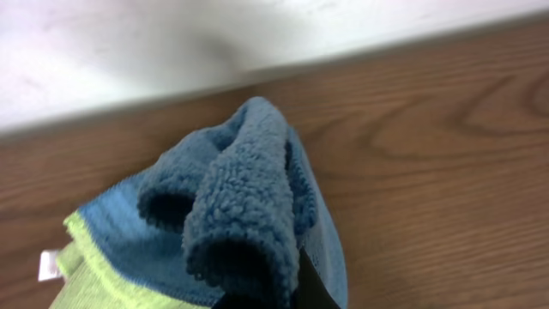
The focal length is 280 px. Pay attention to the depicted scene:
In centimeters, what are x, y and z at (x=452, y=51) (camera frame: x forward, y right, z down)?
(33.8, 21.5, -12.7)

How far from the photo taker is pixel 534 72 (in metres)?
0.331

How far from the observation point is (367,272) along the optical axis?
0.268m

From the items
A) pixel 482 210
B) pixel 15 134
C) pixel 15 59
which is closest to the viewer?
pixel 15 59

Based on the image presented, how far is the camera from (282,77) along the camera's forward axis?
0.326 metres

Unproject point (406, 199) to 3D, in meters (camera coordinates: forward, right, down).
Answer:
(0.288, 0.134, 0.046)

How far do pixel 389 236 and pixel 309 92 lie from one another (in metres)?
0.176

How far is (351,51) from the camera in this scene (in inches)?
13.20

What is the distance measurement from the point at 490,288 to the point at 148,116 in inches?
15.38

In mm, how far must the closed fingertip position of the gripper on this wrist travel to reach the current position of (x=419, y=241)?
237

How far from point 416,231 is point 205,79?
0.283 m

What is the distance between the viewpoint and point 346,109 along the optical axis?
315mm

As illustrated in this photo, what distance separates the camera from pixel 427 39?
344mm

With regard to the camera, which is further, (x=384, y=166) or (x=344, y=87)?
(x=344, y=87)

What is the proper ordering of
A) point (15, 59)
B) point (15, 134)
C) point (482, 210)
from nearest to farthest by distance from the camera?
1. point (15, 59)
2. point (482, 210)
3. point (15, 134)

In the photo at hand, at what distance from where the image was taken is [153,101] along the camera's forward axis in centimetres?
32.3

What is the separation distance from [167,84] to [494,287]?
15.78 inches

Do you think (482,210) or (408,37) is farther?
(408,37)

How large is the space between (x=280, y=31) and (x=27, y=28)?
22.4 centimetres

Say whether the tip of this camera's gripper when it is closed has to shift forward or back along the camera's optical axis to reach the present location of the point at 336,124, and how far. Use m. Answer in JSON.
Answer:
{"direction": "forward", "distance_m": 0.215}

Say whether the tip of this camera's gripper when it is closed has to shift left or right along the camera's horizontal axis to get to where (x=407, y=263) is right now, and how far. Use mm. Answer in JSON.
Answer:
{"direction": "right", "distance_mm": 129}

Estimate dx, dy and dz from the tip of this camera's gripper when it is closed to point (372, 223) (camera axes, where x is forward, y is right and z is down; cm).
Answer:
(18.6, 9.8, 3.6)

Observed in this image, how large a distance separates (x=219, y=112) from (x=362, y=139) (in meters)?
0.161

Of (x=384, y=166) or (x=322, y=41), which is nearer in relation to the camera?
(x=384, y=166)

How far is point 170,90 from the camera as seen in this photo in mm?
328

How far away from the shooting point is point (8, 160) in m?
0.297

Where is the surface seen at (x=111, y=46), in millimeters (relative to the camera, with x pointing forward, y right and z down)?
(267, -159, -105)
